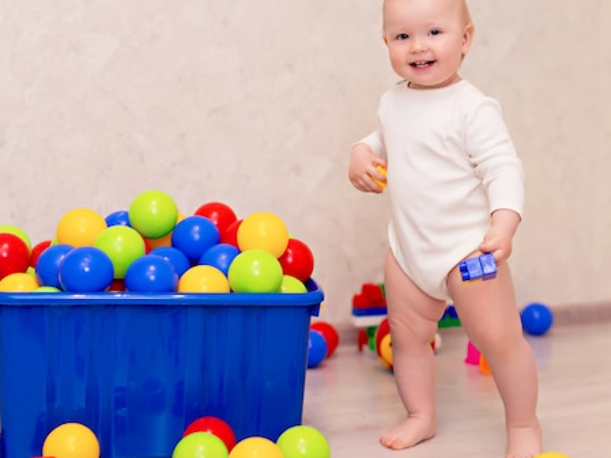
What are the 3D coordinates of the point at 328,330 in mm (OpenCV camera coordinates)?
(56, 249, 2527)

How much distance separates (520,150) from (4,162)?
55.4 inches

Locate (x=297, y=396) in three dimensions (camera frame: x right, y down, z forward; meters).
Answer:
(-0.01, 0.29, 1.76)

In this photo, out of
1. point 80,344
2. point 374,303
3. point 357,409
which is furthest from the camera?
point 374,303

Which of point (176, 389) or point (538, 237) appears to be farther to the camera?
point (538, 237)

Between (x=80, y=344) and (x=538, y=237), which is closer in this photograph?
(x=80, y=344)

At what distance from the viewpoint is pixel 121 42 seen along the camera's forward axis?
2361 millimetres

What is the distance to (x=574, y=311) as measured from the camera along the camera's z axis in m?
3.02

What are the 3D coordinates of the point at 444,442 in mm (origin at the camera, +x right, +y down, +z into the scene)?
(252, 389, 1889)

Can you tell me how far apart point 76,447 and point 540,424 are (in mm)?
907

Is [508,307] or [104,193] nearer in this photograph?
[508,307]

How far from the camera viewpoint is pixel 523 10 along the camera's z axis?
286 centimetres

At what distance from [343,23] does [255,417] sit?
1.21 meters

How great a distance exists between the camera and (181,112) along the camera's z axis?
96.2 inches

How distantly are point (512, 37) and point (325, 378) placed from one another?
44.6 inches

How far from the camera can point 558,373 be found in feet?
7.96

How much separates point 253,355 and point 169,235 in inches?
15.6

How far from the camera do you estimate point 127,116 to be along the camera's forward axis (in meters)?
2.39

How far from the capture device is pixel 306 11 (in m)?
2.56

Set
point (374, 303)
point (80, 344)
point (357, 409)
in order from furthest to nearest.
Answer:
point (374, 303), point (357, 409), point (80, 344)

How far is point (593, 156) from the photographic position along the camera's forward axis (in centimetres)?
301

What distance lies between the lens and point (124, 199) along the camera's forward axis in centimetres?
239

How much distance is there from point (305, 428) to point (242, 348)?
0.56 ft
